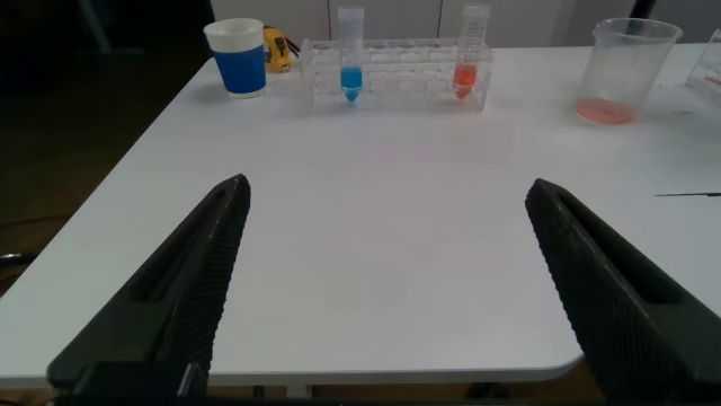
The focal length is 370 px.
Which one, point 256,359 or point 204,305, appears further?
point 256,359

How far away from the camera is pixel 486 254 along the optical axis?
0.962 ft

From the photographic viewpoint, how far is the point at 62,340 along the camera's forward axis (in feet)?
0.80

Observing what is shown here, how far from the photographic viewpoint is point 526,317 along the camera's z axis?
249 mm

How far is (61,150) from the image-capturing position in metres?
1.87

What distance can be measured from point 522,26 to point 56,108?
2.59 metres

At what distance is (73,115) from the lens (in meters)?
2.15

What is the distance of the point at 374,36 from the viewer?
4.415 feet

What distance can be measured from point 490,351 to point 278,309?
144mm

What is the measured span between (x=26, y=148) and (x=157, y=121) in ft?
6.67

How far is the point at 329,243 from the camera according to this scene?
1.004 ft

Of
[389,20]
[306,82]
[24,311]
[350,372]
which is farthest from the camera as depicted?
[389,20]

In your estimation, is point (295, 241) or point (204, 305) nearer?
point (204, 305)

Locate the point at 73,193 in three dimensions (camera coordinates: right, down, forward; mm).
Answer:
(-1243, -37, 1602)

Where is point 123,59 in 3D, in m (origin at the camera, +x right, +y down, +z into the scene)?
(-1.791, -1.107, 2.806)

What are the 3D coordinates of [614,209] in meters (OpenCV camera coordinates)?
(0.239, 0.007, 0.331)

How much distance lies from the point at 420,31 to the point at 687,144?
107.7 centimetres

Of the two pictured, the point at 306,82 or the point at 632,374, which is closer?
the point at 632,374

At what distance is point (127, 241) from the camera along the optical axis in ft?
1.03

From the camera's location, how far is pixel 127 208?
34.8cm

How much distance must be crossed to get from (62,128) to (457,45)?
7.890 feet

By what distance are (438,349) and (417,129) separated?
281 mm

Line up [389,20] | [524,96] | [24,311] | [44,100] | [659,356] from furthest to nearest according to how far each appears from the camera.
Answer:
[44,100] > [389,20] > [524,96] > [24,311] > [659,356]
